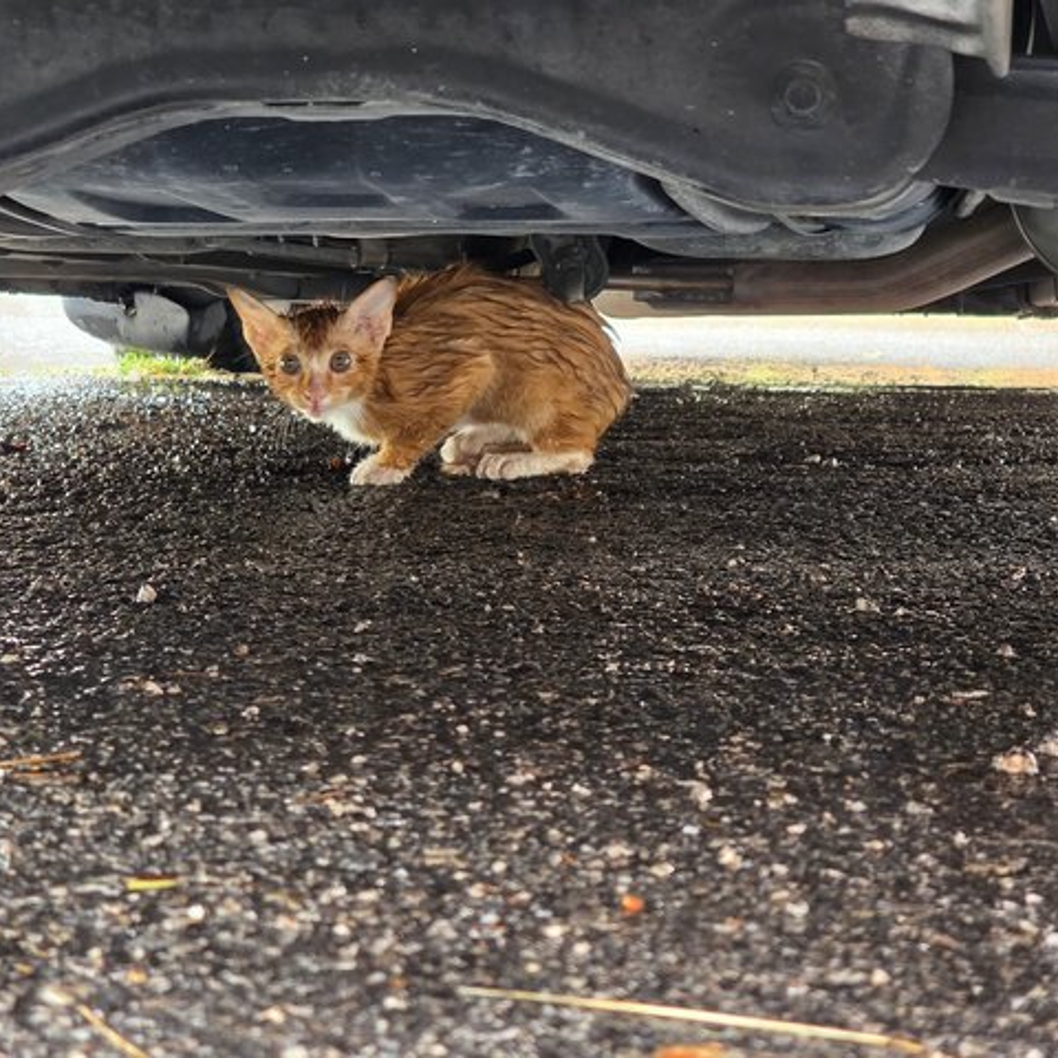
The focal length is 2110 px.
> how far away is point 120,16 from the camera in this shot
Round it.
about 65 cm
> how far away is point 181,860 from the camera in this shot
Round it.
about 65 cm
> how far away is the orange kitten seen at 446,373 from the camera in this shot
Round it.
about 111 cm
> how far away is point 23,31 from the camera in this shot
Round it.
about 65 cm
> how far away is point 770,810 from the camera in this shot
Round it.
about 67 cm
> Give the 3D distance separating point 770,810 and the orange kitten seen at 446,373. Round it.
about 49 cm
